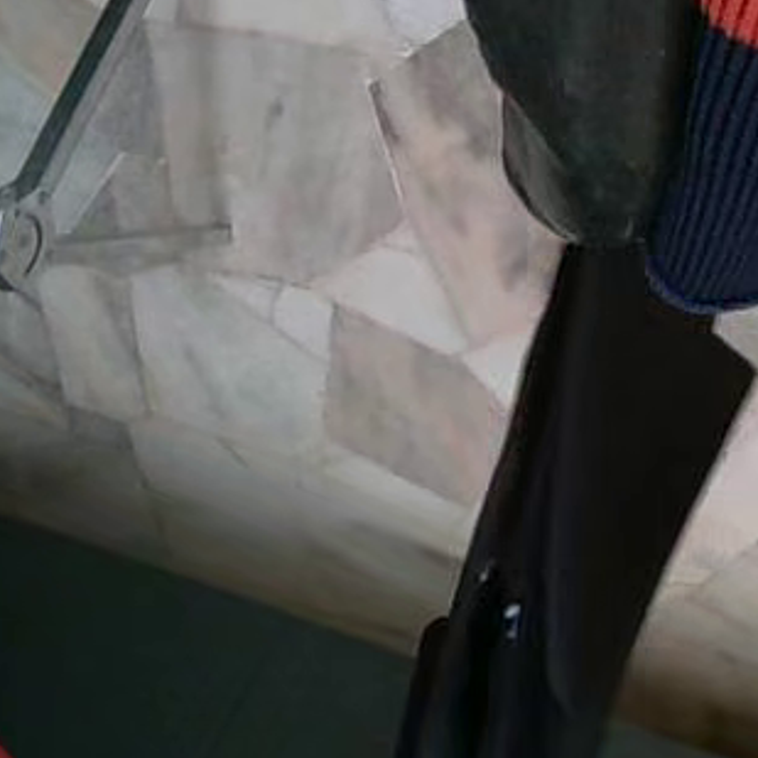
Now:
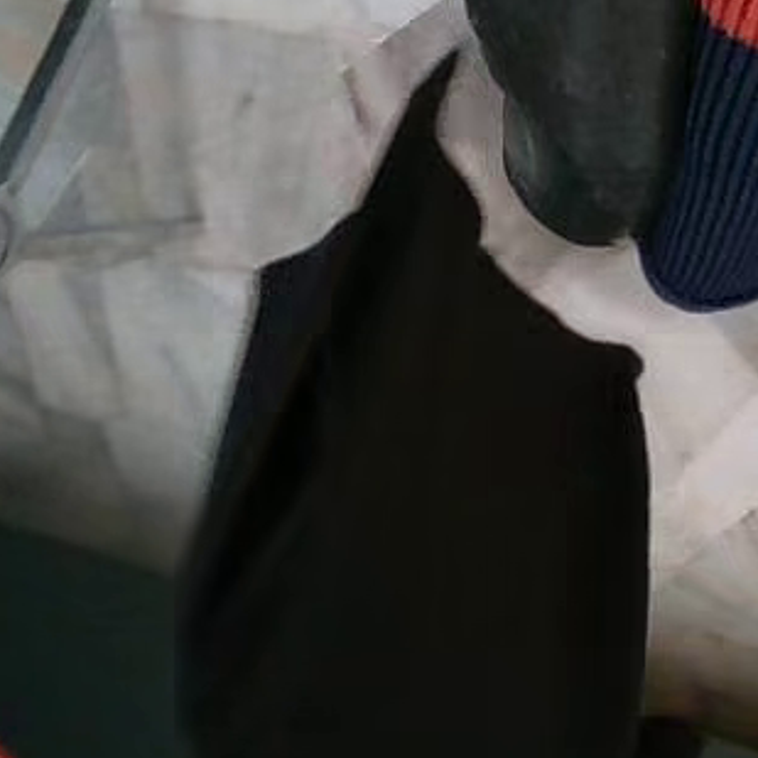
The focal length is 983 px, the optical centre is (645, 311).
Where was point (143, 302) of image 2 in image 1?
[170, 308]
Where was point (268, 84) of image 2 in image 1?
[298, 95]
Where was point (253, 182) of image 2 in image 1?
[281, 192]
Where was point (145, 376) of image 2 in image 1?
[171, 380]
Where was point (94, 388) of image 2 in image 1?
[120, 391]
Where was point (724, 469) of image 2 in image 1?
[744, 489]
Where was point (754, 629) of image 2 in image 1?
out of view
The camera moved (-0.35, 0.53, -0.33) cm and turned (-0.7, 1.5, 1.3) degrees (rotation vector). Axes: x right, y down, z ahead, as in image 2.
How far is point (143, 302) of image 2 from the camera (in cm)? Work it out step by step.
Same point in image 1: (170, 308)
Lens distortion: small
Without the rotation = (170, 308) rotated by (0.7, -1.5, -1.3) degrees = (138, 307)
Parallax in x = 138 - 143 = -5 px, too small to triangulate
Estimated depth ≈ 117.5 cm
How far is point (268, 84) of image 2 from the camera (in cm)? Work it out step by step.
Same point in image 1: (298, 95)
Lens distortion: small
Without the rotation = (298, 95) rotated by (0.7, -1.5, -1.3) degrees = (263, 89)
Parallax in x = 263 - 268 = -5 px, too small to triangulate
Estimated depth ≈ 95.6 cm
